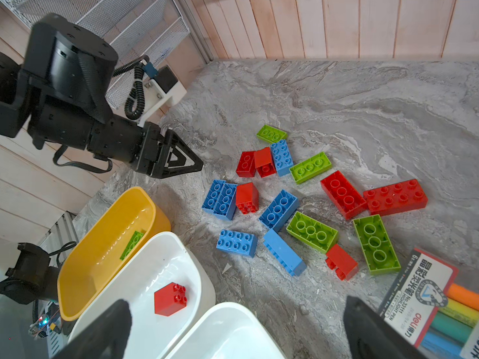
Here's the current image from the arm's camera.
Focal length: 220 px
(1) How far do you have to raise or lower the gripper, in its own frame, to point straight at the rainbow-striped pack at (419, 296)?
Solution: down by 0.114 metres
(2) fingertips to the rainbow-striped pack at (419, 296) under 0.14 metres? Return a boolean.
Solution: false
